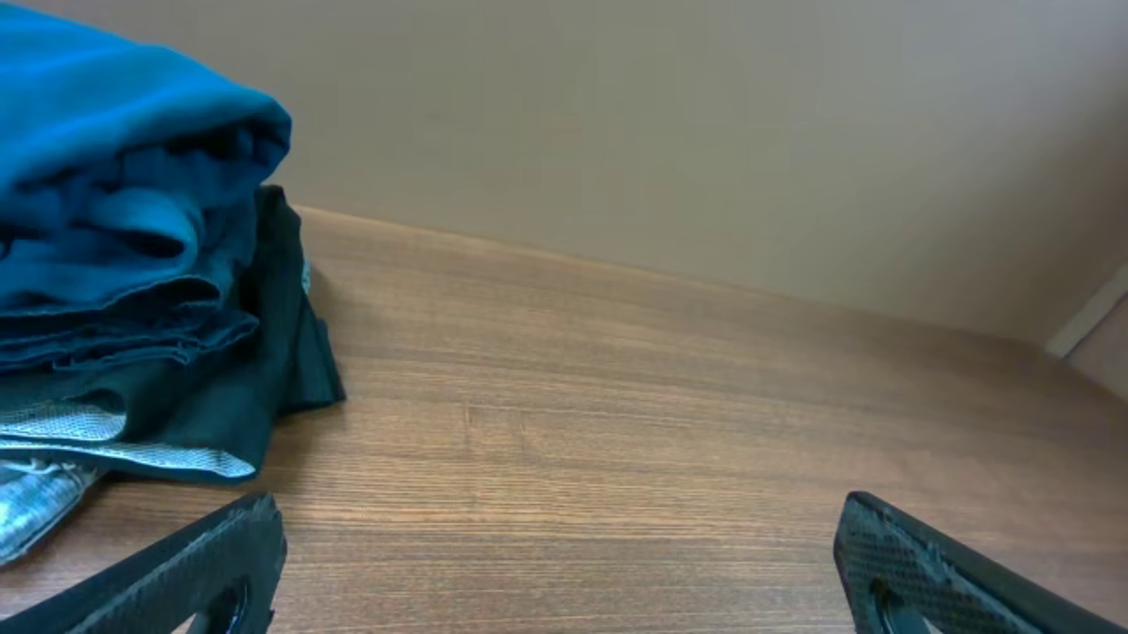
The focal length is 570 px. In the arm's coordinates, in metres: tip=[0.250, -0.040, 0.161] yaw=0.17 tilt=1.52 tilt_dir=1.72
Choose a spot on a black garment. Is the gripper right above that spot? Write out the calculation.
Black garment: pixel (282, 335)
Spot straight below the gripper: below the image
Offset right in the image ≈ -0.117 m
Offset up in the image ≈ 0.187 m
Image right, in the arm's axes = (cos(yaw), sin(yaw)) = (cos(0.17), sin(0.17)) = (0.986, 0.169)
Image up, in the arm's axes = (-sin(yaw), cos(yaw)) = (-0.169, 0.986)
Move = offset right × image right + offset up × image up = -0.117 × (0.986, 0.169) + 0.187 × (-0.169, 0.986) = (-0.147, 0.165) m
Target = tip + move = (0.250, -0.040) + (-0.147, 0.165) = (0.103, 0.125) m
Length of the move = √((-0.147)² + 0.165²) = 0.221 m
Lined up (within 0.02 m)? 0.221 ≥ 0.02, so no
